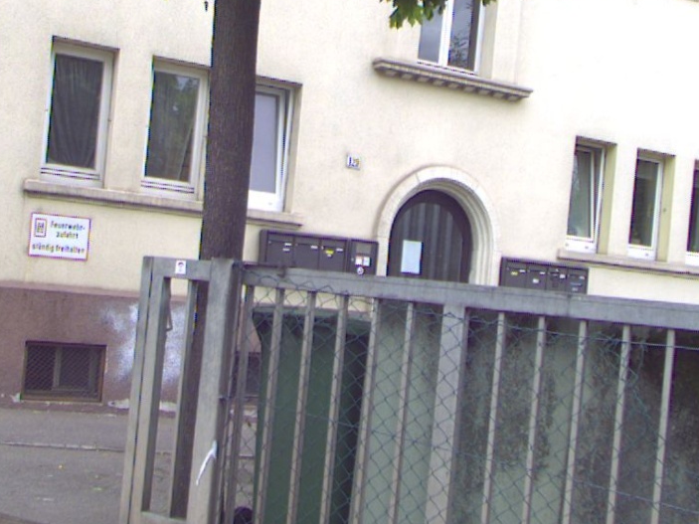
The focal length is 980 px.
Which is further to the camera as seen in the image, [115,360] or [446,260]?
[446,260]

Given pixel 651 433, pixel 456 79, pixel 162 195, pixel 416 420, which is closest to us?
pixel 651 433

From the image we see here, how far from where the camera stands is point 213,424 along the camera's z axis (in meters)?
8.39

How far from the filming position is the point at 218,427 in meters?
8.27

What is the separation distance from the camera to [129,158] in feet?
26.7

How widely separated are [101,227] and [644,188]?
795 centimetres

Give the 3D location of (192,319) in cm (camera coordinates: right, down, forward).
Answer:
(-65, 23, 400)

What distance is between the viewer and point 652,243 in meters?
11.2

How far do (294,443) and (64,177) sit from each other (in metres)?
2.85

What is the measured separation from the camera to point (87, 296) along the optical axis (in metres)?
7.90

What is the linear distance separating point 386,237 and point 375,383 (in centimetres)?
569

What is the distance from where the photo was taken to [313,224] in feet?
29.4

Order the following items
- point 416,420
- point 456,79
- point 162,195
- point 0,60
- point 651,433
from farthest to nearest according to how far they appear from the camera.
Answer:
1. point 456,79
2. point 162,195
3. point 0,60
4. point 416,420
5. point 651,433

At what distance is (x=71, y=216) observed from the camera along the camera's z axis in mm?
7911

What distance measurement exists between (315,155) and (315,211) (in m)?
0.49

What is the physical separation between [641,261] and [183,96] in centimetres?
521

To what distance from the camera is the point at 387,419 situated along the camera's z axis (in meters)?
3.71

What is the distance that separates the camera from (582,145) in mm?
10666

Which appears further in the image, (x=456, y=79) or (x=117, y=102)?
(x=456, y=79)

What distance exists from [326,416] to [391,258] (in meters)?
5.53

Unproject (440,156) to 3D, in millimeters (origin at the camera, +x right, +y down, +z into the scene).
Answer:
(874, -984, 9650)

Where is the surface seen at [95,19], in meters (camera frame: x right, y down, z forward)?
(-2.09, -1.91, 7.96)

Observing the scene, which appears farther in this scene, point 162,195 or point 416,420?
point 162,195
